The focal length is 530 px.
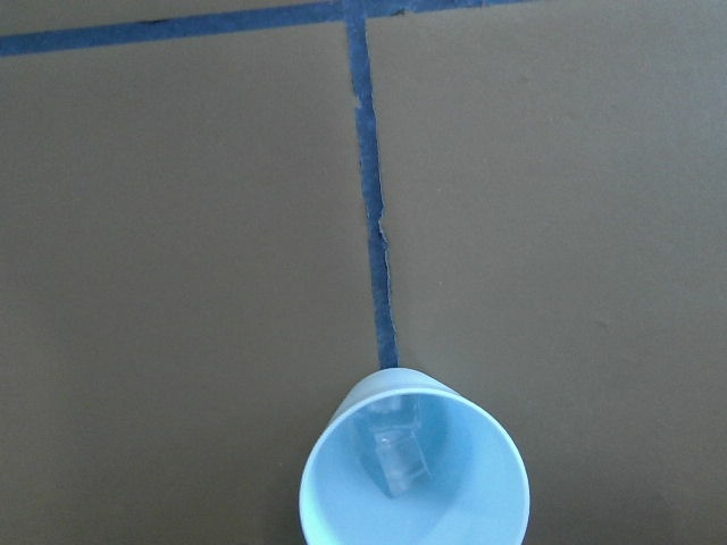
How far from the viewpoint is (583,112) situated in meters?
0.26

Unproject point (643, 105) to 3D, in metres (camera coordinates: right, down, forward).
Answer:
(0.135, -0.081, 0.255)

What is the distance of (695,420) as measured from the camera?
259 millimetres

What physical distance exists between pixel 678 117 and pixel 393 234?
150 mm

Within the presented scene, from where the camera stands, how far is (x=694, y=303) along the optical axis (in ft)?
0.85

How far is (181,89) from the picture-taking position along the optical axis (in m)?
0.25

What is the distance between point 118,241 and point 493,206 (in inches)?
7.19

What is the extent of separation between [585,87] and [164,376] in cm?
24.8

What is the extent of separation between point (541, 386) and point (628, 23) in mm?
182

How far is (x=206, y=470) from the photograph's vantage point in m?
0.26

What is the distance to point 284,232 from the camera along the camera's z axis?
10.04 inches

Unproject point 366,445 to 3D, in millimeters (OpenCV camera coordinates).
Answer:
(1, 85, 254)

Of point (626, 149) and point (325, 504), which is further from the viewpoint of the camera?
point (626, 149)

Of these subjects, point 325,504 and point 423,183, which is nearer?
point 325,504

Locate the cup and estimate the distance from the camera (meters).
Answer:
[491,497], 0.198 meters

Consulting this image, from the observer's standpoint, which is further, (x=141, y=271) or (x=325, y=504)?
(x=141, y=271)

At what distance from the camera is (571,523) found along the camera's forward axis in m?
0.26

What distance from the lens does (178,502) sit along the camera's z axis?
258 mm
